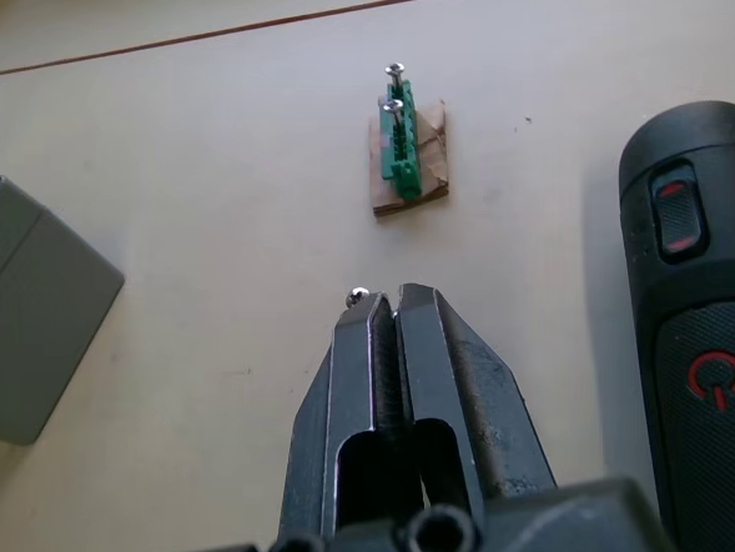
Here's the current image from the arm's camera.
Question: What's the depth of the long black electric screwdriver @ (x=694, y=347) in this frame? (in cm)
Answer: about 9.7 cm

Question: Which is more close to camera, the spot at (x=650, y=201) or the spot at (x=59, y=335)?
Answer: the spot at (x=650, y=201)

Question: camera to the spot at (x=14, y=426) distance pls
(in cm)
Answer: about 16.2 cm

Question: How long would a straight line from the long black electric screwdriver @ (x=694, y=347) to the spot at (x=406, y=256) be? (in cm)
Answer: about 8.1 cm

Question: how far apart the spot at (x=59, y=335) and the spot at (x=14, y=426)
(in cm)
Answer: about 3.3 cm

